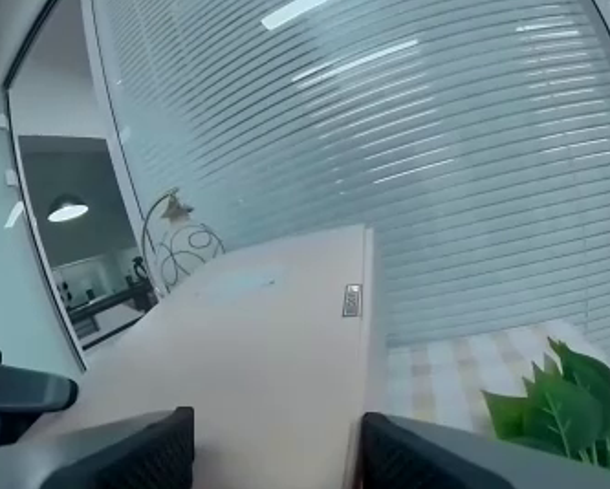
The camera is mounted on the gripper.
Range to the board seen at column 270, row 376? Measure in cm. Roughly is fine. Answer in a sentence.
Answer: In camera coordinates, the board seen at column 270, row 376 has a depth of 11 centimetres.
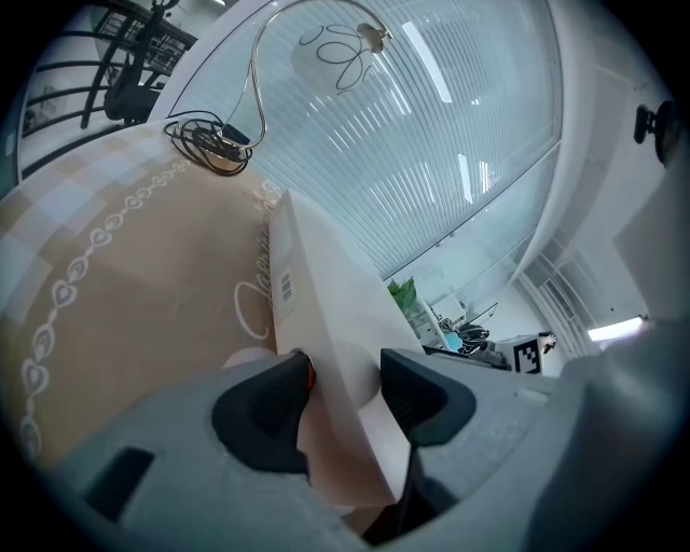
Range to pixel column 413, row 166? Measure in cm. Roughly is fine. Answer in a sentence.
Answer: In camera coordinates, pixel column 413, row 166 has a depth of 49 centimetres.
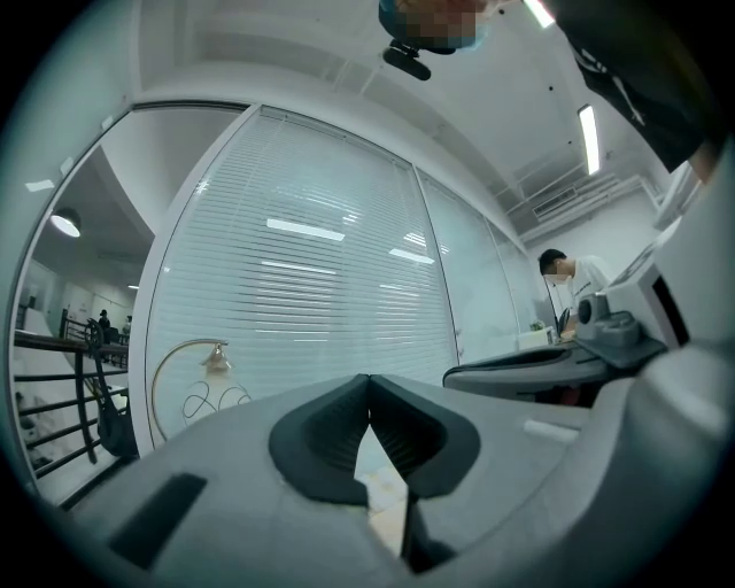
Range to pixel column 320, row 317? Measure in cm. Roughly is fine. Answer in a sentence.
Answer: In camera coordinates, pixel column 320, row 317 has a depth of 51 centimetres.
